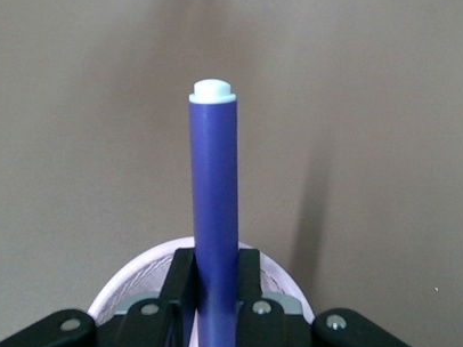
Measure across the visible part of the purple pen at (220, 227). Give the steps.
Physical size ≈ 1.4 cm
Opposite edges: (194, 228), (238, 227)
Apparent size = √((238 - 194)² + (228 - 227)²) = 44 px
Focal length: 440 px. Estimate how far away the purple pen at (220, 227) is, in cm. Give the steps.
Depth = focal length × physical size / apparent size = 440 × 1.4 / 44 = 14.0 cm
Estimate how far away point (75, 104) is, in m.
0.33
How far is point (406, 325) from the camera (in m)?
0.25
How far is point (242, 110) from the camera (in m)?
0.33
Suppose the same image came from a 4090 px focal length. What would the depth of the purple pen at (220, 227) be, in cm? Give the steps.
Depth = focal length × physical size / apparent size = 4090 × 1.4 / 44 = 130.1 cm
